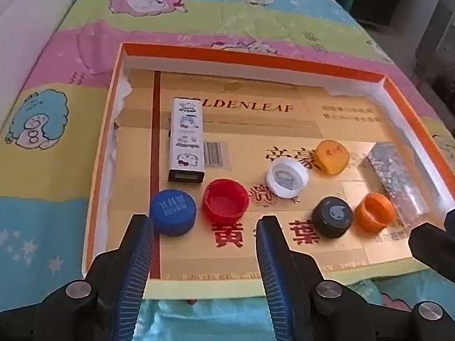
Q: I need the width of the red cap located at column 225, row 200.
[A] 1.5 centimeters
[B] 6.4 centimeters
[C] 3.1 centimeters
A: C
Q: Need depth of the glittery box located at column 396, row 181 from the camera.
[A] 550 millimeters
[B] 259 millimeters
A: B
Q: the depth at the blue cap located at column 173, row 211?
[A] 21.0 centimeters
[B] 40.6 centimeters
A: A
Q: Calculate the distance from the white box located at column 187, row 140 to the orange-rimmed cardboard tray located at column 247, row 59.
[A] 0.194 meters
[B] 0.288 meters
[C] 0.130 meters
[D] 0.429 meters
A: C
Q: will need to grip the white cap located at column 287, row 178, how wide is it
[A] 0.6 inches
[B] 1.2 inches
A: B
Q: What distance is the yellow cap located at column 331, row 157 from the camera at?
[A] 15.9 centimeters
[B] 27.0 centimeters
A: B
